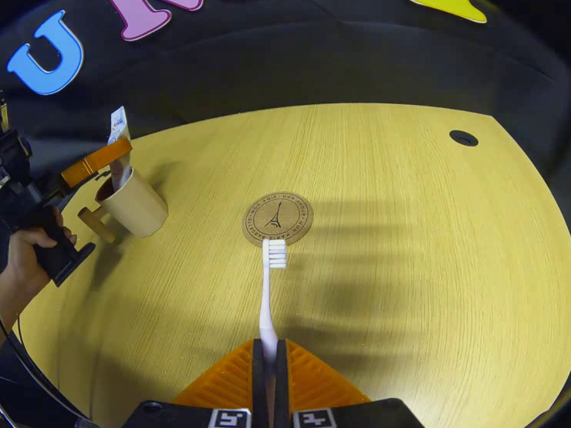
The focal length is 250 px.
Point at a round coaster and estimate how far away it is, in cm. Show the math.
Position in the image: (280, 212)
Opposite edges: (243, 220), (312, 215)
Size in the image = √((312 − 243)² + (220 − 215)²) = 69 px
Actual size ≈ 9.1 cm
Depth = focal length × actual size / size in the image = 250 × 9.1 / 69 = 33.0 cm
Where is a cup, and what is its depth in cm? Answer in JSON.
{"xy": [133, 202], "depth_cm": 32.9}
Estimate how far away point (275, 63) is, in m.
0.363
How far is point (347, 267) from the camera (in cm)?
25.0
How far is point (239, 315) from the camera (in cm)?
25.7
